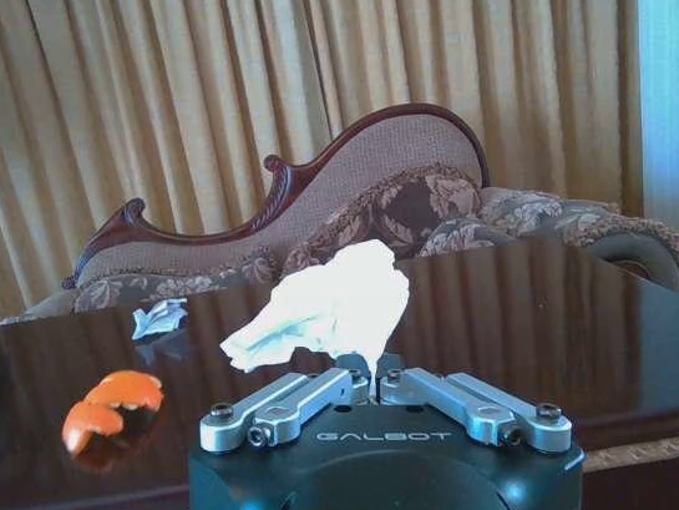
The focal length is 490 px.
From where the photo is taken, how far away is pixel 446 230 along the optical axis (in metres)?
1.307

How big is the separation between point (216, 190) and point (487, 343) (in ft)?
6.942

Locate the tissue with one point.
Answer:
(318,303)

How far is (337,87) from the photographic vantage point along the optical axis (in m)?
2.325

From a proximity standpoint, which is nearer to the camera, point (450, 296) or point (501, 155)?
point (450, 296)

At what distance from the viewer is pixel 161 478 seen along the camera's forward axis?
0.329 m

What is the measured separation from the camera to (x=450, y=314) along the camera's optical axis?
514 mm

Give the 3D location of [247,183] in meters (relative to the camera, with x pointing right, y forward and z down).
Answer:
(-0.454, 2.399, -0.351)

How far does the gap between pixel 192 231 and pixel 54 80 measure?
3.075 ft

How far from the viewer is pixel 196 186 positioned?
2.400m

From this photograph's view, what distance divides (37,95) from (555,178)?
2.513 meters

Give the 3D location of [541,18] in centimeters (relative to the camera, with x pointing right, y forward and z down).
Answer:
(95.3, 226.2, -112.0)

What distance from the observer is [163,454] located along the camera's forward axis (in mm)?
352

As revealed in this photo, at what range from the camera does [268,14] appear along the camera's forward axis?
7.224 ft

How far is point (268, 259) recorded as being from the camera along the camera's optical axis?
1.764 metres

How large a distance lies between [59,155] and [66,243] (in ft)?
1.464

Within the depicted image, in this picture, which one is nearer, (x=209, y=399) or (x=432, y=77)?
(x=209, y=399)
